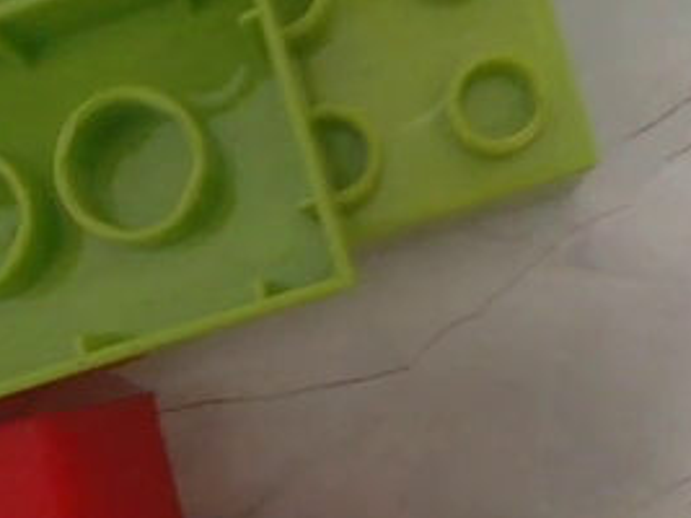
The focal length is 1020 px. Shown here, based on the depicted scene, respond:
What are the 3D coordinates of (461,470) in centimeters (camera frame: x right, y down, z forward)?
(1.3, 2.4, 11.3)

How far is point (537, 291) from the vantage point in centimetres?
11.4

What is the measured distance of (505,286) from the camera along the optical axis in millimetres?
115

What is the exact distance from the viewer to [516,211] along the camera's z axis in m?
0.115

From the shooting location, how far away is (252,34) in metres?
0.092

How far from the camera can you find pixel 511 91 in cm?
9.6

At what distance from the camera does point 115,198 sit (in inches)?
3.69

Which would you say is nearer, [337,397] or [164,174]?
[164,174]

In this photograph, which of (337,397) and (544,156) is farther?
(337,397)

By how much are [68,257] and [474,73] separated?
1.61 inches

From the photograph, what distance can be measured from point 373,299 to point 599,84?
0.114 ft

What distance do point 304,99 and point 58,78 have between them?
0.91 inches

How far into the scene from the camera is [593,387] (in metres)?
0.113

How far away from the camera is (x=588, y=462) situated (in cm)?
11.2

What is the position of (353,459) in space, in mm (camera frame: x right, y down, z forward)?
(1, 23, 115)

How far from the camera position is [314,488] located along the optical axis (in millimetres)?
115

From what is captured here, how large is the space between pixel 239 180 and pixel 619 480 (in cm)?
5.5

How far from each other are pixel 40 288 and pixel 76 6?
0.025 meters

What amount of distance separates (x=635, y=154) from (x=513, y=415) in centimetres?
3.2

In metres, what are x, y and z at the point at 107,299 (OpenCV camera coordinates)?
(-0.021, 0.004, 0.092)
